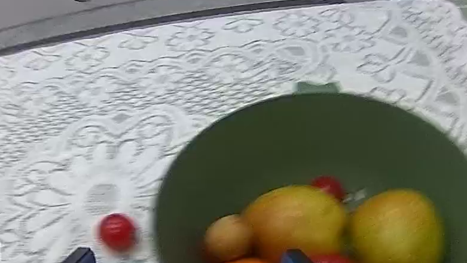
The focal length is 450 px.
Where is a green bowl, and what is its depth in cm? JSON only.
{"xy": [316, 130], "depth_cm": 31.4}
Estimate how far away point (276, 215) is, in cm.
26.6
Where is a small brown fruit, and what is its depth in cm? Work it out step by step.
Position in the image: (226, 238)
Edge pixels: (204, 243), (252, 233)
Size in the image = sqrt((252 - 204)^2 + (243 - 233)^2) = 49 px
Actual size ≈ 2.9 cm
Depth = focal length * actual size / size in the image = 450 * 2.9 / 49 = 26.6 cm
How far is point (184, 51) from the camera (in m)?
0.550
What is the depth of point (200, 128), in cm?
43.2
